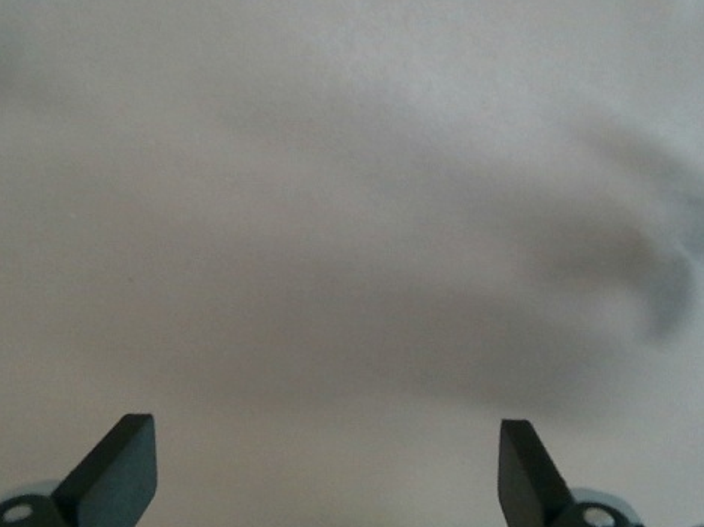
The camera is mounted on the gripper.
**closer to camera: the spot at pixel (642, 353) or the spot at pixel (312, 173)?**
the spot at pixel (312, 173)

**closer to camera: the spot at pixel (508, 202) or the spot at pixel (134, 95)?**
the spot at pixel (134, 95)

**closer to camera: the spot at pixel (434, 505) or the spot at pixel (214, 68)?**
the spot at pixel (214, 68)

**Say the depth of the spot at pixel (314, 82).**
0.402 meters

